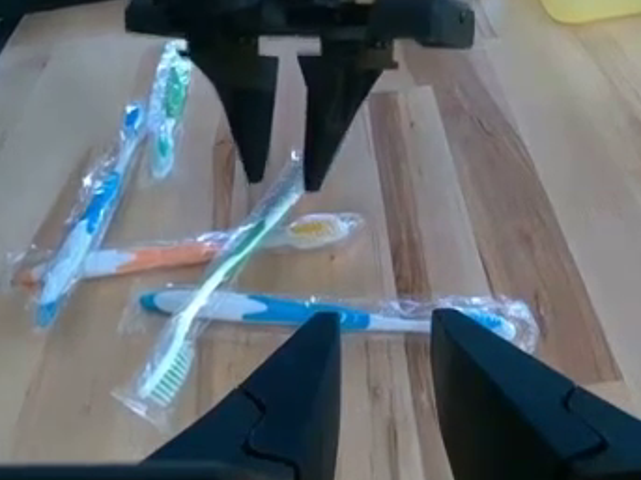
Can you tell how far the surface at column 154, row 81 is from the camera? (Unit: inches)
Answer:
18 in
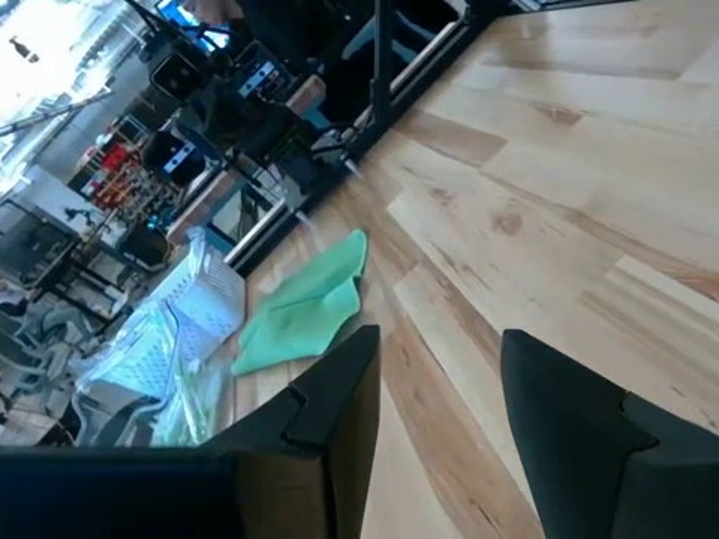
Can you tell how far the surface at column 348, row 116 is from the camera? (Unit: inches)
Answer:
70 in
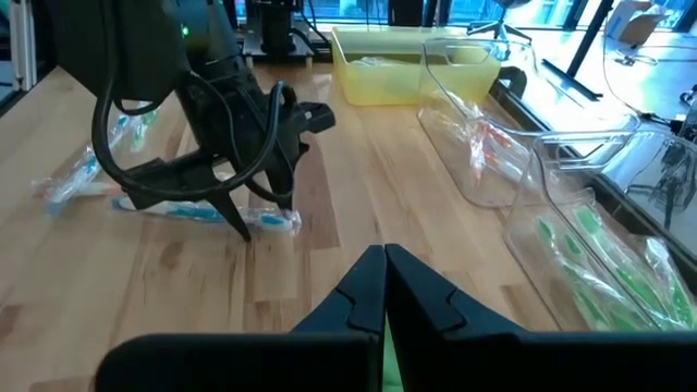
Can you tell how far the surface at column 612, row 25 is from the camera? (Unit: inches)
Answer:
139 in
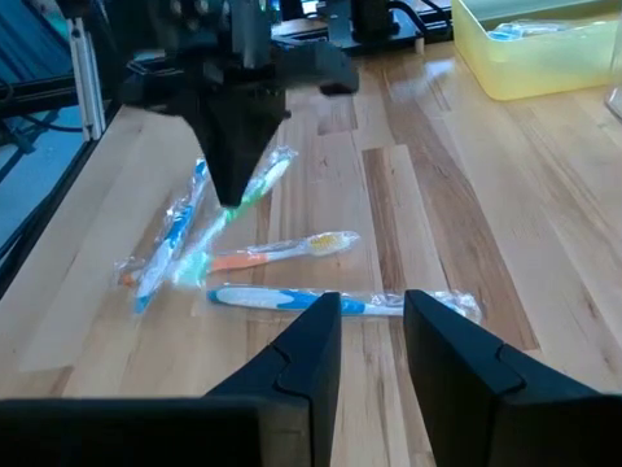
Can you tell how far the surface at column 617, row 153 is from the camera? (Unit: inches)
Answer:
13 in
